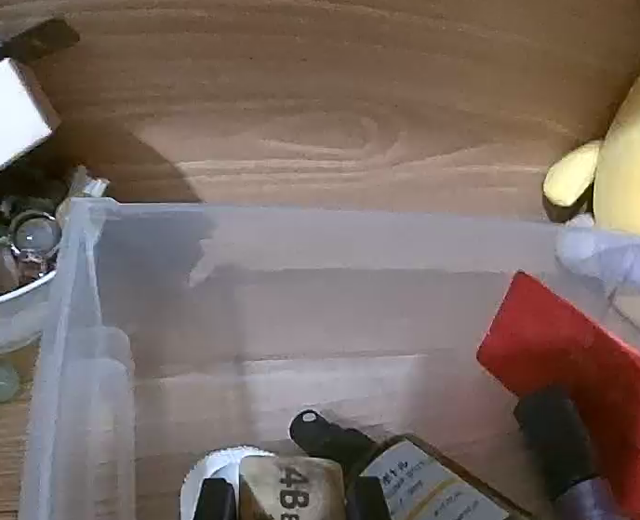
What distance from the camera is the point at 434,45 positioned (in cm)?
29.1

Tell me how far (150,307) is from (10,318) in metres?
0.054

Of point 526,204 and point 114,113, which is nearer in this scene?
point 114,113

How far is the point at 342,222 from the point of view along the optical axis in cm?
20.6

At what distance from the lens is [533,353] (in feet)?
0.788

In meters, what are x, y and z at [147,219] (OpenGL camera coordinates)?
(-0.058, 0.015, -0.188)

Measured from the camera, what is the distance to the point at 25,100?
175 mm

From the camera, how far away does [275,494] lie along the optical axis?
0.113m

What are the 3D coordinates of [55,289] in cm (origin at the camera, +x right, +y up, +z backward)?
(-7.2, -0.6, -14.5)

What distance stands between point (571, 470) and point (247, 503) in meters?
0.135

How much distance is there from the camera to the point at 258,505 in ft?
0.363

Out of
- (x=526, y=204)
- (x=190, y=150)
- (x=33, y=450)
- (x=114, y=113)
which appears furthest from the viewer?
(x=526, y=204)

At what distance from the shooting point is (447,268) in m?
0.231

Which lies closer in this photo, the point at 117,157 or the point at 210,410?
the point at 210,410

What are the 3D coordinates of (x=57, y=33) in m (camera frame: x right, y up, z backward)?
(-0.103, 0.095, -0.202)

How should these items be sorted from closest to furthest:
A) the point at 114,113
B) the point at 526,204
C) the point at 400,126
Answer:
the point at 114,113 → the point at 400,126 → the point at 526,204

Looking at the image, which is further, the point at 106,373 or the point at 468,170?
the point at 468,170

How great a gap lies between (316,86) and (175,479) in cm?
20.0

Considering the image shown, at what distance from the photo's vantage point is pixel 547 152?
359 mm

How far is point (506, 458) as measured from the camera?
221 millimetres

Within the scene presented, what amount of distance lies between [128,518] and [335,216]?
12.6cm

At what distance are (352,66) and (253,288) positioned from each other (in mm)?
138

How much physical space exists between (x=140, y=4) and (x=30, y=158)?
8.4cm
